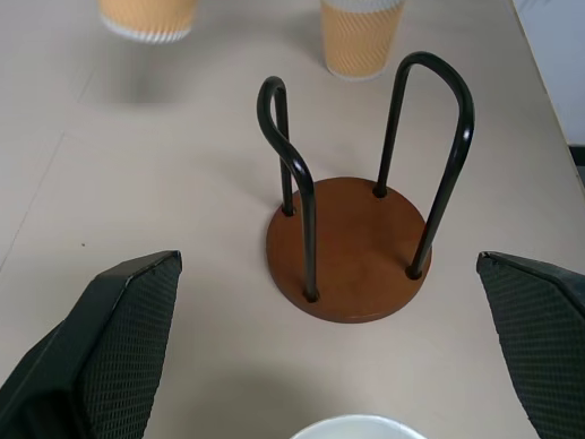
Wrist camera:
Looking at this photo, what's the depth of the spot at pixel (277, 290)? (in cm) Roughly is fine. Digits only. 28
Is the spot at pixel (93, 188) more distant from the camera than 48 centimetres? no
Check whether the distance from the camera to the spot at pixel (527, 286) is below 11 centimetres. yes
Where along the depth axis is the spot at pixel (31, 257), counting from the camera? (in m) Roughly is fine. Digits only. 0.31
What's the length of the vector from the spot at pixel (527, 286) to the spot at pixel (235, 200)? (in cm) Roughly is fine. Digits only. 25
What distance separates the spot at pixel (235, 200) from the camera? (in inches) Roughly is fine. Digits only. 13
